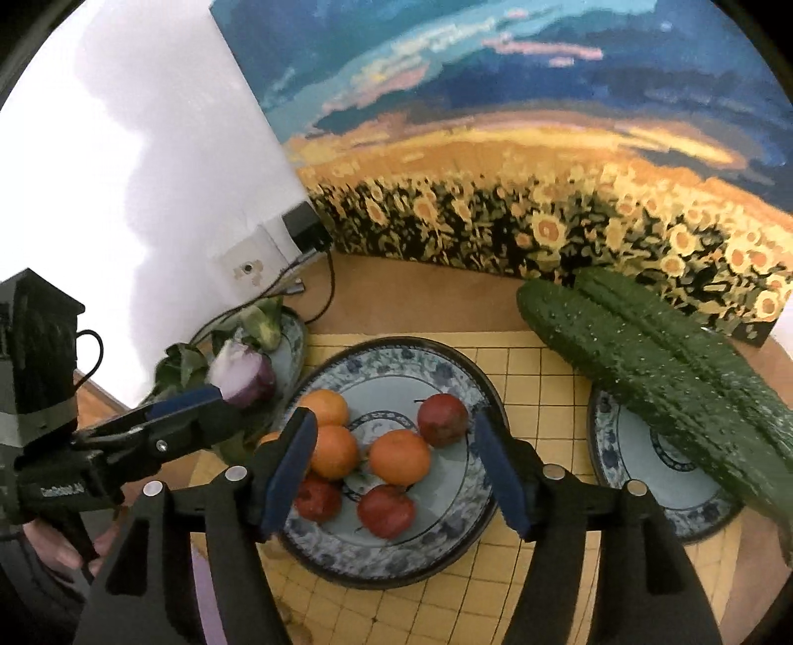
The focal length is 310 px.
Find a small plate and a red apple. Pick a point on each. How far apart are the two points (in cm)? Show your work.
Small plate: pixel (384, 377), depth ≈ 22.8 cm
Red apple: pixel (441, 415), depth ≈ 16.3 cm
Gap in the image plane ≈ 3.6 cm
Depth gap = 22.8 − 16.3 = 6.5 cm
Straight-line distance = √(gap in the image plane² + depth gap²) = √(3.6² + 6.5²) = 7.4 cm
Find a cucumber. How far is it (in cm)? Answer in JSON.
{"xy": [609, 350], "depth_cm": 12.8}
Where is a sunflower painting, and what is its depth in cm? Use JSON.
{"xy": [530, 137], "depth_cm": 15.0}
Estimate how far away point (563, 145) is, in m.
0.140
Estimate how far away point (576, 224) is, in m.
0.177
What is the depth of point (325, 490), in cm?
16.4
